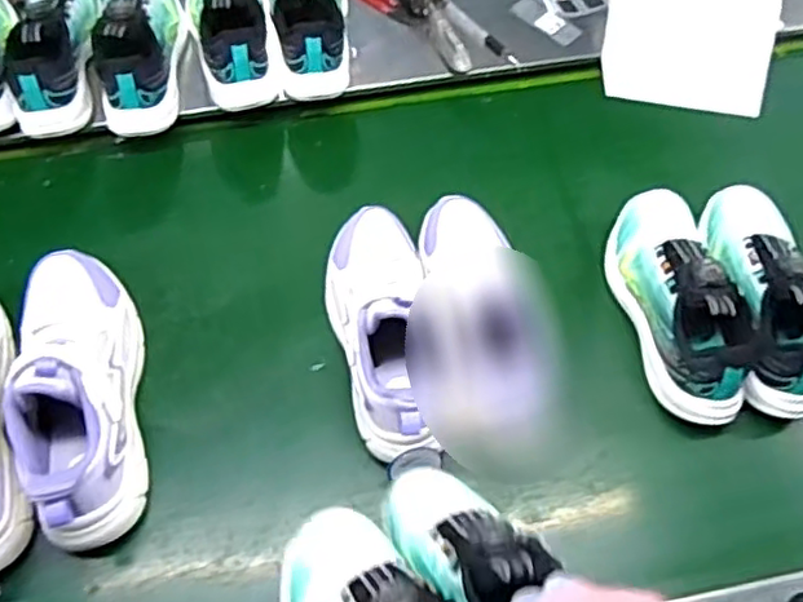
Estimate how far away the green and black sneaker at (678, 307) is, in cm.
70.7
